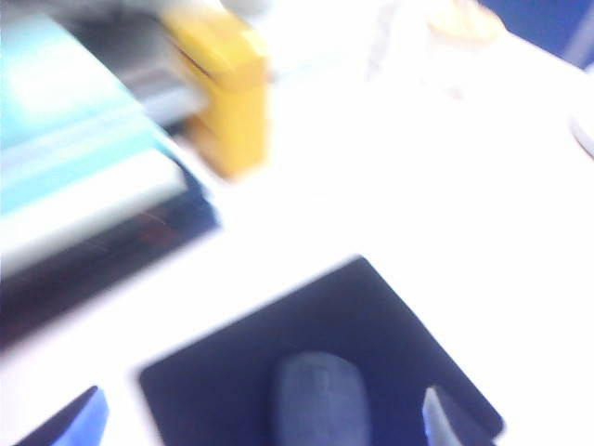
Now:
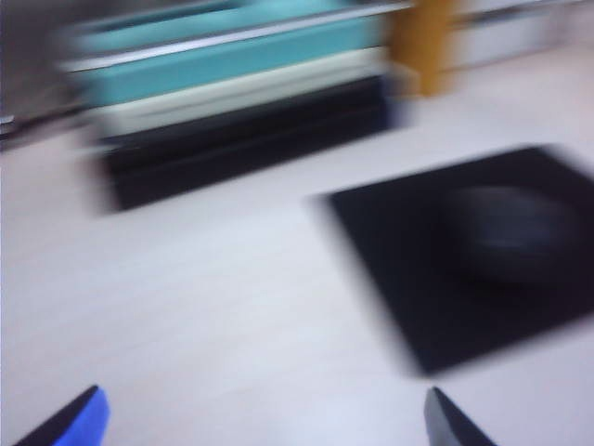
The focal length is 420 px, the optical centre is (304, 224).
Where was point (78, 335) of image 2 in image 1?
out of view
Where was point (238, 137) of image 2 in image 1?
[22, 301]
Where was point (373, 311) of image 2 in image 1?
out of view
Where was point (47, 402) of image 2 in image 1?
out of view
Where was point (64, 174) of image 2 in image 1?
out of view
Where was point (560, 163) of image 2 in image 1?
[382, 286]
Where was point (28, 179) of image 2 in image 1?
out of view
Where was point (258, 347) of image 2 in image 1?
out of view
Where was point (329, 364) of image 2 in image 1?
out of view
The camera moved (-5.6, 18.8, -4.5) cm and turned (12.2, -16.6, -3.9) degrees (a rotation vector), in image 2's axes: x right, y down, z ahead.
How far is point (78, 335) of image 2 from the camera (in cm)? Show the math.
Same point in image 1: out of view, so can't triangulate
Depth: about 25.3 cm
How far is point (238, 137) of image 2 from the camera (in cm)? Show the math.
Same point in image 1: (22, 301)
Lens distortion: small
Without the rotation = (22, 301) rotated by (-12.2, 16.6, 3.9) degrees = (157, 367)
Parallax in y = 367 - 137 = 230 px
Pixels from centre = 367 - 224 = 143 px
Depth = (focal length * move down - pixels from centre * move ahead) / parallax = (420 * 18.8 - 143 * (-4.5)) / 230 = (7896 - (-643.5)) / 230 = 8539.5 / 230 = 37.1 cm
